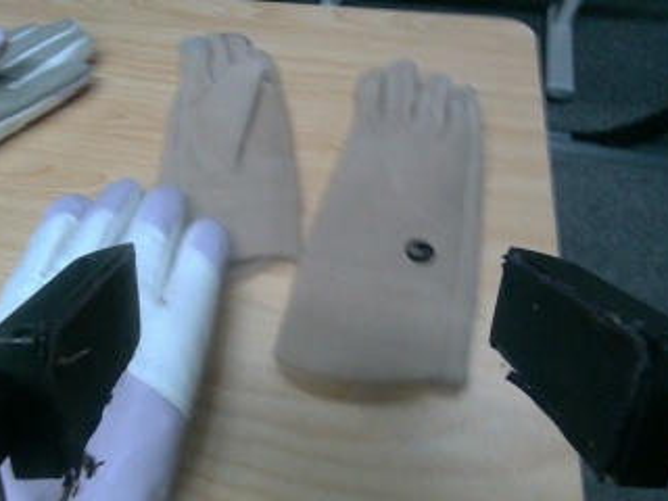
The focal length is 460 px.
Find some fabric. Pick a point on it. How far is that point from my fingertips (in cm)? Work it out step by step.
Where the fingertips would meet: at (306, 276), depth ≈ 11.2 cm
Fabric: at (380, 307), depth ≈ 21.8 cm
Forward = object depth − fingertip depth = 21.8 − 11.2 = 10.6 cm
Right of the fingertips ≈ 4.4 cm
Down from the fingertips ≈ 2.1 cm
Straight-line distance = √(forward² + right² + down²) = √(10.6² + 4.4² + 2.1²) = 11.7 cm
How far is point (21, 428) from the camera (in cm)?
6.5
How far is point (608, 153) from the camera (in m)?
1.096
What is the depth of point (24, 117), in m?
0.327
